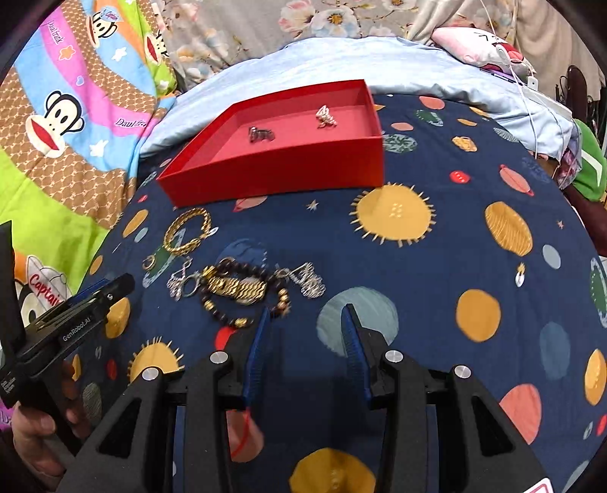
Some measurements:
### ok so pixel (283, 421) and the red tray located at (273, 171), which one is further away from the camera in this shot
Between pixel (283, 421) and the red tray located at (273, 171), the one lying at greater depth is the red tray located at (273, 171).

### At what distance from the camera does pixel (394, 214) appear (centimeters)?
In camera coordinates, pixel (394, 214) has a depth of 17.7 centimeters.

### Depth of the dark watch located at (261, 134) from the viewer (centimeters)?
The camera is separated from the dark watch located at (261, 134) by 31.2 centimeters.

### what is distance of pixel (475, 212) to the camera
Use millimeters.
Seen from the camera, pixel (475, 212) lies at a depth of 160 millimeters.

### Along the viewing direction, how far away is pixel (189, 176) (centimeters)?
The distance between the lens and pixel (189, 176) is 21.2 centimeters.

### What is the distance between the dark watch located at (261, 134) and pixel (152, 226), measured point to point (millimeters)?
The estimated distance from pixel (152, 226) to the dark watch located at (261, 134) is 202 millimeters.

